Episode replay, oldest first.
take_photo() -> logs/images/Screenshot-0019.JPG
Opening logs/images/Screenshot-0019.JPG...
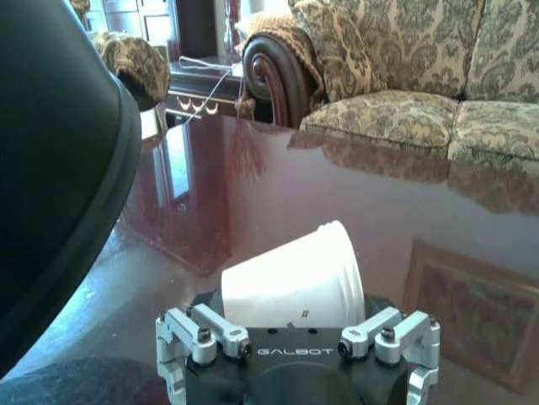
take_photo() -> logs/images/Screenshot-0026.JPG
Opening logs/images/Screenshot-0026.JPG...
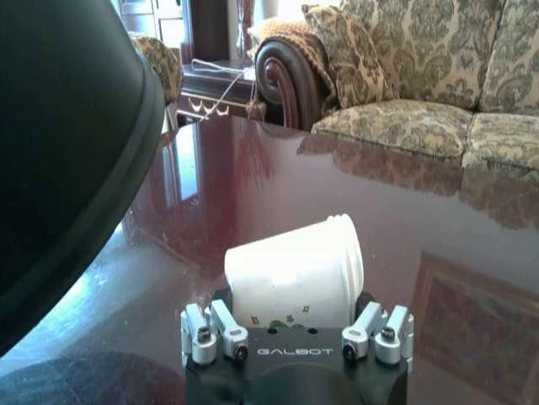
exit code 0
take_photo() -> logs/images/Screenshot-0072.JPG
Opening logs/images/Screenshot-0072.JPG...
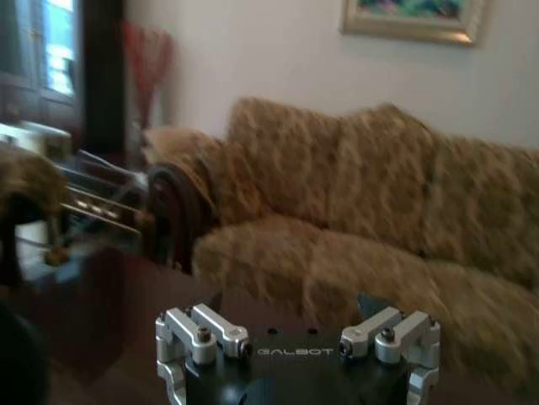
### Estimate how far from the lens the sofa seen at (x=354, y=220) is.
64.4 inches

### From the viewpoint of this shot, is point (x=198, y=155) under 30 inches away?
No

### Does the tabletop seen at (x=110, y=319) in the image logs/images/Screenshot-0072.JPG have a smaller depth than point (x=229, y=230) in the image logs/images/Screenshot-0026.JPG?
No

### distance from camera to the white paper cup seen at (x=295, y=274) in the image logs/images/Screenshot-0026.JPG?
6.9 inches

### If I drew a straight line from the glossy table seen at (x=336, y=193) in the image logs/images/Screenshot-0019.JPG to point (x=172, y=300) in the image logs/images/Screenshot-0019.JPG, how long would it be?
11.7 inches

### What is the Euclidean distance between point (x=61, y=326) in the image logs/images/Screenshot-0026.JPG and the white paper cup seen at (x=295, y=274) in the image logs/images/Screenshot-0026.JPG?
9.1 inches

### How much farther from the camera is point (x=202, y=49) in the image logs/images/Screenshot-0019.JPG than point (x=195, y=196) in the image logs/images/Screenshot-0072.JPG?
38.9 inches

